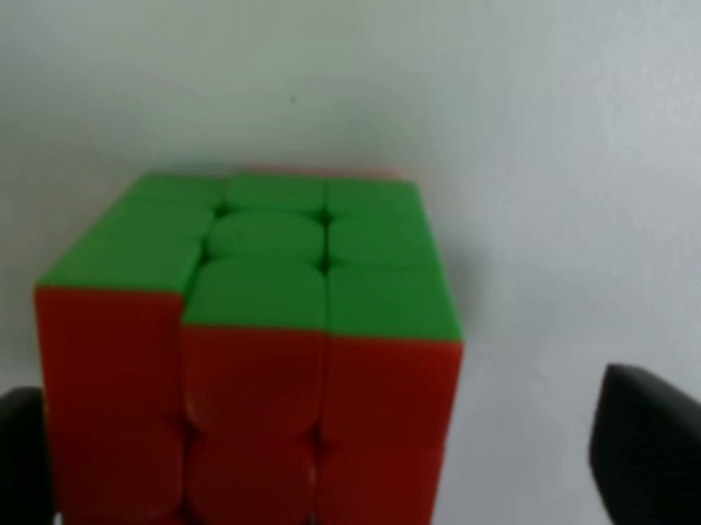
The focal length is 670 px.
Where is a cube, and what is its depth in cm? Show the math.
Pixel: (278, 235)
Edge pixels: (211, 231), (325, 241)
Size in pixels = √((325 − 211)² + (241 − 231)²) = 114 px
Actual size ≈ 1.9 cm
Depth = focal length × actual size ÷ size in pixels = 670 × 1.9 ÷ 114 = 11.2 cm
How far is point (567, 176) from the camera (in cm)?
14.8
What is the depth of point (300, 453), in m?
0.10
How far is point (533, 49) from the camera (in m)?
0.14
